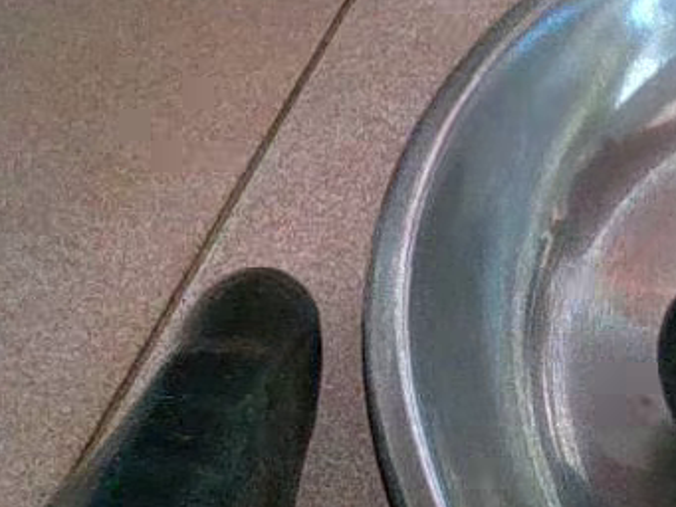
Input: Estimate the camera's range to the spot at pixel column 504, row 440. Give it in m. Number only.
Output: 0.102
Input: Range to the spot at pixel column 232, row 52 in m? Number only.
Output: 0.171
Input: Is the spot at pixel column 112, row 72 more than 0.1 m from where the picture was taken?
Output: yes
Input: From the spot at pixel column 225, row 446, how far is the spot at pixel column 504, row 440 in m? Number only.
Output: 0.047
